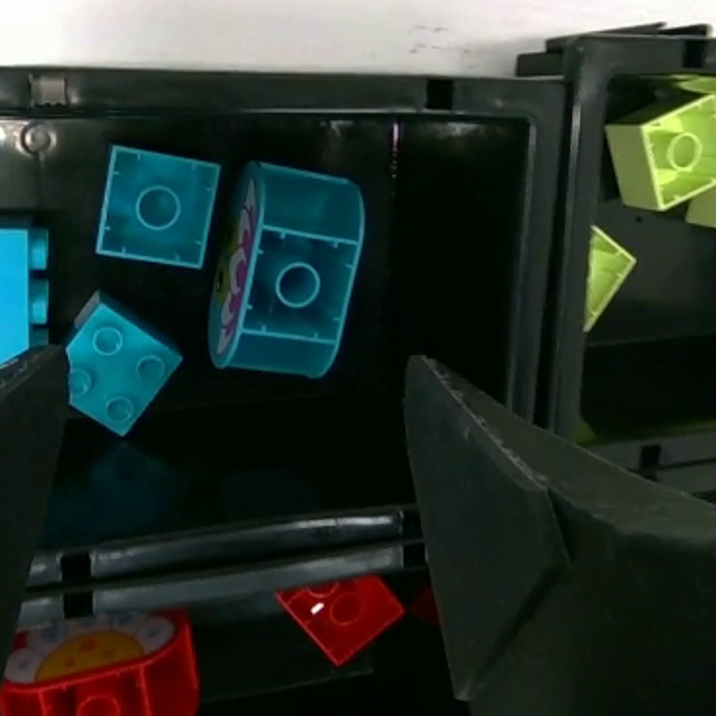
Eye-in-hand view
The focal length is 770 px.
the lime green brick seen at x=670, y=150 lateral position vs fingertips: Right 5.7 in.
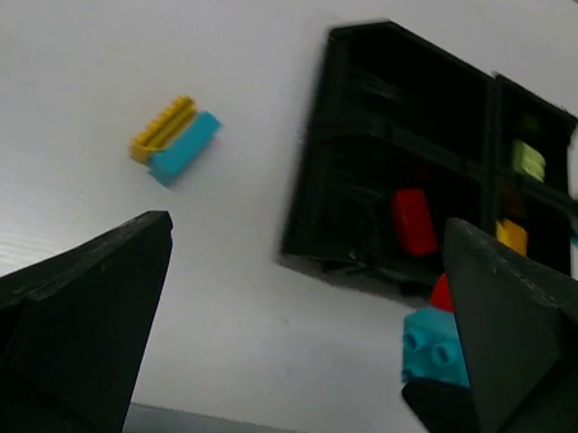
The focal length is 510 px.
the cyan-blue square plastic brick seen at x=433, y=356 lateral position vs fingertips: Right 2.0 in.
